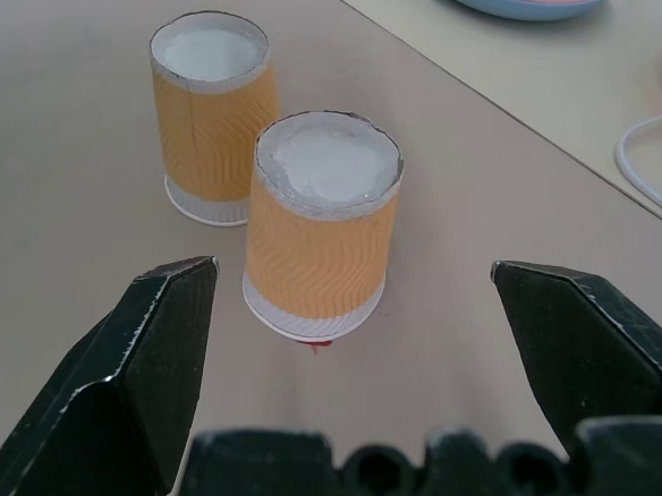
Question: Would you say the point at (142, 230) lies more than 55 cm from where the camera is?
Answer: Nope

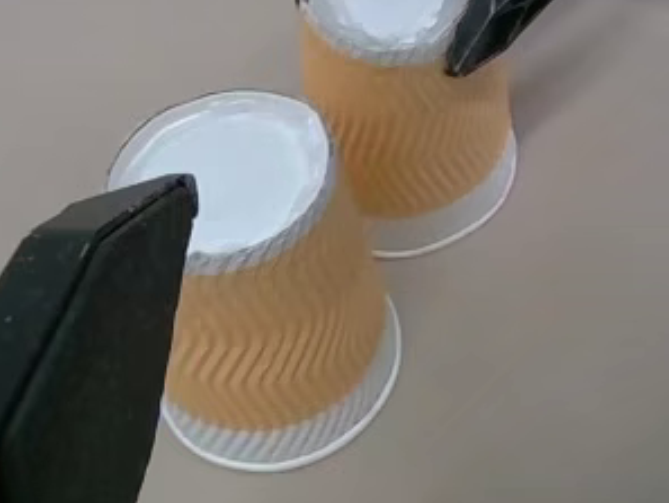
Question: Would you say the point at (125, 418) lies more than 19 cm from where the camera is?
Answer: Nope

